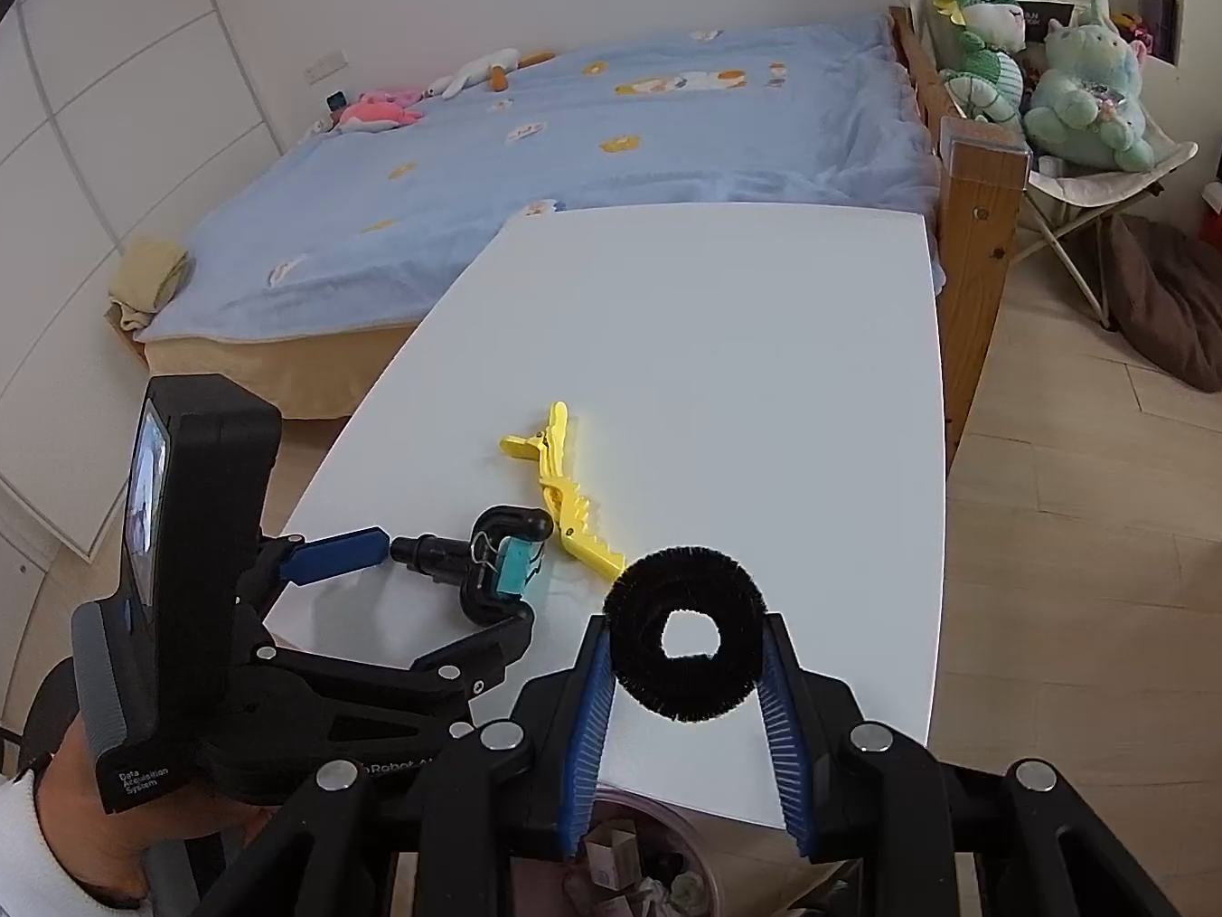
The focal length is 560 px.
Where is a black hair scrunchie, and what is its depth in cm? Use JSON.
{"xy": [704, 581], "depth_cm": 11.7}
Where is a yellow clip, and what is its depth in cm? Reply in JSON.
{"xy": [563, 499], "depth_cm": 23.1}
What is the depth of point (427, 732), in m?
0.133
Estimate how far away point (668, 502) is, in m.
0.237
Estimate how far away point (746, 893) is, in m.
0.511
